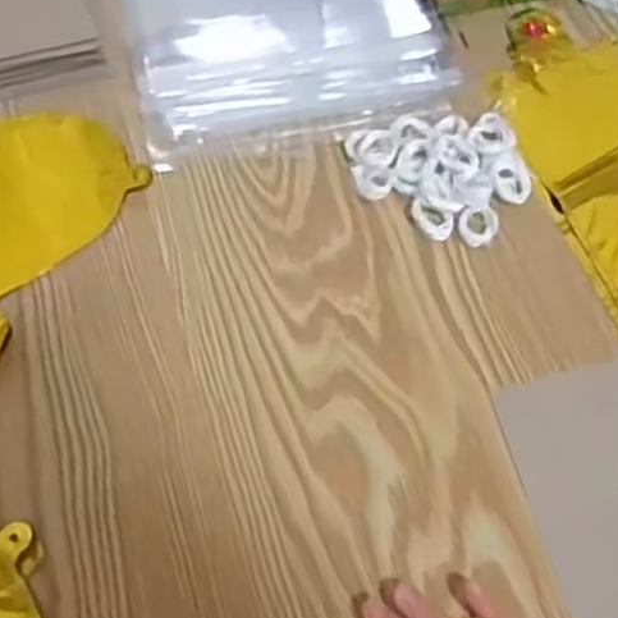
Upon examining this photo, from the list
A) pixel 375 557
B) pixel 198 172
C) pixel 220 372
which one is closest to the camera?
pixel 375 557

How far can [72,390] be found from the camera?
1.585 feet

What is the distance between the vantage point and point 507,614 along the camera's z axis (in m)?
0.42

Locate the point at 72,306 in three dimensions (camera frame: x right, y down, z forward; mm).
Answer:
(-134, -2, 508)

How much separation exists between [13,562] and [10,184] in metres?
0.23

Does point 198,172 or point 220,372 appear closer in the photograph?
point 220,372

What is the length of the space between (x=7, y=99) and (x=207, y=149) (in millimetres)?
138

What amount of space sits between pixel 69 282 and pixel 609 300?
0.31 metres

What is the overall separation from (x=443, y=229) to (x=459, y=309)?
0.05 m

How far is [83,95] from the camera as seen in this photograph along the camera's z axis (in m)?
0.58

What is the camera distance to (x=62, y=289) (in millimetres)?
513

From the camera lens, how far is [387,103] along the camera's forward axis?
58.2 cm

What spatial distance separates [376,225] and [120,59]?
8.25 inches

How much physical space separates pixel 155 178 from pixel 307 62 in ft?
0.45

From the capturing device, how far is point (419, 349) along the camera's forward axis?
498 millimetres

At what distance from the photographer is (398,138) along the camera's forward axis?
0.56m

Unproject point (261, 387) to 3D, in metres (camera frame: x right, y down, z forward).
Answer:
(-0.026, 0.043, 0.485)

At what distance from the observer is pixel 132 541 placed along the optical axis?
1.460 ft

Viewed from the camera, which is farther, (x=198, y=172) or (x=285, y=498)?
(x=198, y=172)

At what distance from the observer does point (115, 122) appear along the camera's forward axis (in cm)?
57.4

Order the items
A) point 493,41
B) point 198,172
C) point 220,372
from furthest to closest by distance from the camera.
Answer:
1. point 493,41
2. point 198,172
3. point 220,372

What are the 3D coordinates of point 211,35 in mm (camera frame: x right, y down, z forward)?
(-66, -187, 606)

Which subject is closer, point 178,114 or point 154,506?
point 154,506
